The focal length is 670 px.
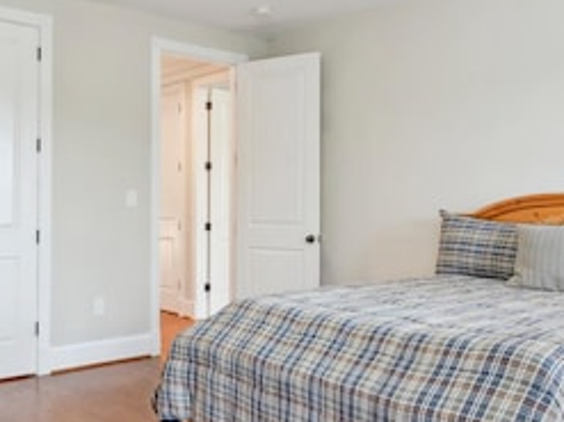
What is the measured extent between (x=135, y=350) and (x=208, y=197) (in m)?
2.10

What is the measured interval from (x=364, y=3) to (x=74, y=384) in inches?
124

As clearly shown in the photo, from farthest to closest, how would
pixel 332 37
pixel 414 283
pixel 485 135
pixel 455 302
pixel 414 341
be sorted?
pixel 332 37, pixel 485 135, pixel 414 283, pixel 455 302, pixel 414 341

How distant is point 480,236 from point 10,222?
9.23 feet

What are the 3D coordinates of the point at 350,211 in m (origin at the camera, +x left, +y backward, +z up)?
(-0.48, -4.86, 0.00)

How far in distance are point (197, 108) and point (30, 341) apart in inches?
117

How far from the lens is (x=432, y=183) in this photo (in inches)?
171

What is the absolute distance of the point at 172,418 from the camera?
2647 mm

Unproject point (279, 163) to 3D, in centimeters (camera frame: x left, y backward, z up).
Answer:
(3, -487, 35)

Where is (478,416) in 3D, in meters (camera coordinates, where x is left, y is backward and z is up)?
(-0.51, -1.78, -0.54)

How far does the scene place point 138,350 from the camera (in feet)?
15.5

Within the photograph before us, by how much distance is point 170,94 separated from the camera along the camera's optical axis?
6.70 metres

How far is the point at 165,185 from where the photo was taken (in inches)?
269

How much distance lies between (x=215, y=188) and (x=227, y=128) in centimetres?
59

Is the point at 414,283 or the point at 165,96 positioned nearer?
the point at 414,283

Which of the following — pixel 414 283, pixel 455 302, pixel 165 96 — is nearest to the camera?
pixel 455 302

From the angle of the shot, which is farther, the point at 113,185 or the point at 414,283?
the point at 113,185

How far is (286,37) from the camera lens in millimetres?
5307

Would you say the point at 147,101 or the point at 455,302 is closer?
the point at 455,302

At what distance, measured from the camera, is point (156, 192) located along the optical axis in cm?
482

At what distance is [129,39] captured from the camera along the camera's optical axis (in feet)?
15.2

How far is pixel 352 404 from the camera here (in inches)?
80.5

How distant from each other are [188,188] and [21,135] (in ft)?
8.24
